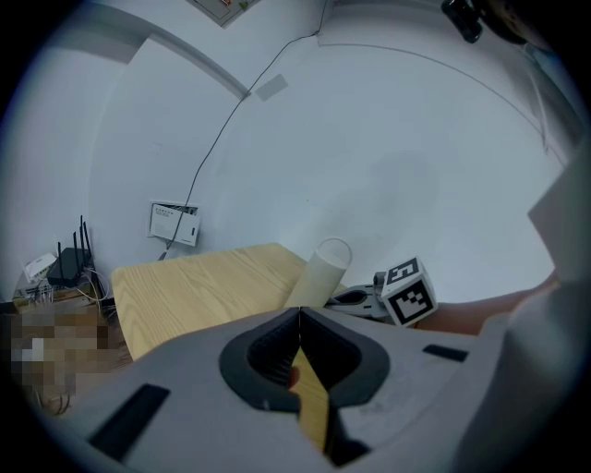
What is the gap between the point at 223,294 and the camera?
0.859ft

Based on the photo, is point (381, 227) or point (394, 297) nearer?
point (394, 297)

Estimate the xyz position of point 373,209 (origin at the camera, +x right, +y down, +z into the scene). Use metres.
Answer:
(0.295, -0.104, 0.493)

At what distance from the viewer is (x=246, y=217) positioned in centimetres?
77.7

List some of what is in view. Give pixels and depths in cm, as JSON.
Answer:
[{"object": "container", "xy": [319, 272], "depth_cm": 19.6}]

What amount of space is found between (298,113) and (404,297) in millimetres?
865

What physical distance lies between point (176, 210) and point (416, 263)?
0.986m

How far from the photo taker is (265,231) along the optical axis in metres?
0.720

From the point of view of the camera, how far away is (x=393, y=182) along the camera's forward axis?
45.0 cm

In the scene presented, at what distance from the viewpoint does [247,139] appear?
74.4cm

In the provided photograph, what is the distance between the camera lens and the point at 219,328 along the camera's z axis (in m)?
0.065

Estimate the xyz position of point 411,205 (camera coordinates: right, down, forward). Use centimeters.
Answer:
(42.7, -11.4, 42.9)

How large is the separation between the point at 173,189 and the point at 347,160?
0.912 m

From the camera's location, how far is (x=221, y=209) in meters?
0.873

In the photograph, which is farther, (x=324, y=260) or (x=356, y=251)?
(x=356, y=251)

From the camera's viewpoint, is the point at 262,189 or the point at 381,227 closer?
the point at 381,227

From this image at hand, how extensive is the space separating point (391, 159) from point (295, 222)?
1.598 feet

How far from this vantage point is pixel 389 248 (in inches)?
18.77
